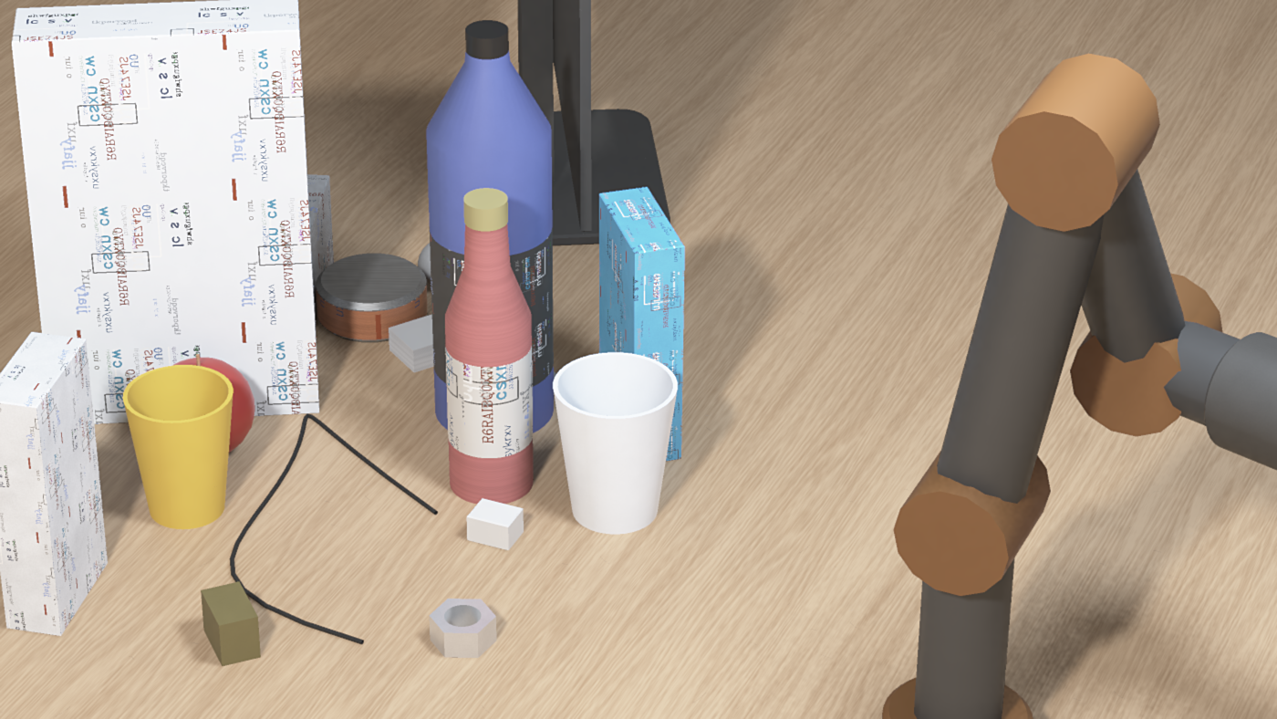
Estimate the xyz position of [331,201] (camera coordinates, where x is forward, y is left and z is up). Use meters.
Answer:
(2.693, 0.253, 0.130)

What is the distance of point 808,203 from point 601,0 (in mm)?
423

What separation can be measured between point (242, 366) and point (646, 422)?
1.106 feet

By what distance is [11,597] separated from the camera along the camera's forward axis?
7.124ft

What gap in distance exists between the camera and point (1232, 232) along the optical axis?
2658 mm

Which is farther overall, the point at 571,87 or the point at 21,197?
the point at 21,197

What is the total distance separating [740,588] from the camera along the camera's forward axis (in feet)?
7.319

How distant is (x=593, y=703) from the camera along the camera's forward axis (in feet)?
6.962

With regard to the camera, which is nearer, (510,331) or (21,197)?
(510,331)

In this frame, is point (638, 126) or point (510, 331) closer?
point (510, 331)

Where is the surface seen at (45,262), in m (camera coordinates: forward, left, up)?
(2.327, 0.422, 0.069)

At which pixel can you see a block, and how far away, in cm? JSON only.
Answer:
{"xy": [494, 524], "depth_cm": 226.0}

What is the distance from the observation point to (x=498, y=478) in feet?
7.560

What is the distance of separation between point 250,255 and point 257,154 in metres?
0.081

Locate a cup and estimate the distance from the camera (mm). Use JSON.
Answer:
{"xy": [615, 437], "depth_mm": 2231}

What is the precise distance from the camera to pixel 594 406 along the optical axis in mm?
2304

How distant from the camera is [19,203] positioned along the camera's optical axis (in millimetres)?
2686

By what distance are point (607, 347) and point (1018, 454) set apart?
524 mm

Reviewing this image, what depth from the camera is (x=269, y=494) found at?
91.33 inches
